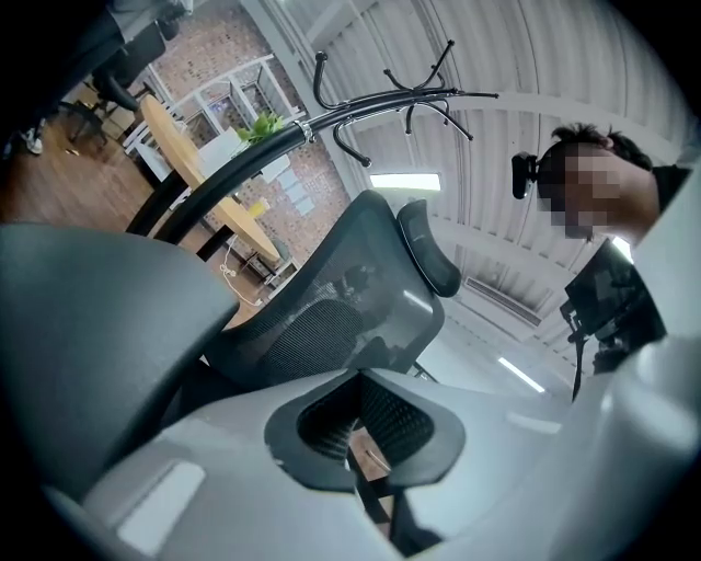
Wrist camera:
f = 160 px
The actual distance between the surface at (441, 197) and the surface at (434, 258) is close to 7 ft.
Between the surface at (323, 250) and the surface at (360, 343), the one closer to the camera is the surface at (323, 250).
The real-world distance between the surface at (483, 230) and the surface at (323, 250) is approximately 8 ft.
